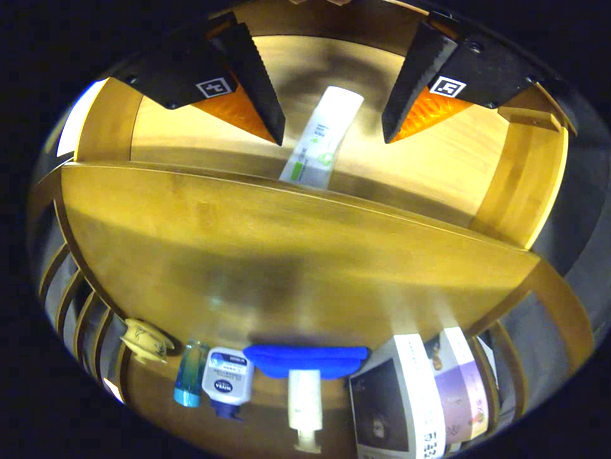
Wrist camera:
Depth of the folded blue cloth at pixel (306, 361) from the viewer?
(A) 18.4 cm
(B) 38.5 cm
A
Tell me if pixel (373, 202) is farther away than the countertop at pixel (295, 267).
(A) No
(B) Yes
A
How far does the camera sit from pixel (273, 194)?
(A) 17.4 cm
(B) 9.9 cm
B
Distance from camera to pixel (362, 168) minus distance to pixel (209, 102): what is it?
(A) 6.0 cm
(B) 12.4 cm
B
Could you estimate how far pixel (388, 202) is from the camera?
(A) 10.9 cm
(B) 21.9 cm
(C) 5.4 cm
B
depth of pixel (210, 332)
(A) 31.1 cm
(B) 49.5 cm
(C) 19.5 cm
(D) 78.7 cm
C
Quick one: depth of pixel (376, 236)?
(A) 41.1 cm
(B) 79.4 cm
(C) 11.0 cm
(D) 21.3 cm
C
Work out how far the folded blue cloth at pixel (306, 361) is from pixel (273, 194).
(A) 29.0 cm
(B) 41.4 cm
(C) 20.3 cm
C
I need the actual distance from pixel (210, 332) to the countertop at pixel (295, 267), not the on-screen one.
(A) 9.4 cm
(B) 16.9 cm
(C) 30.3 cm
B
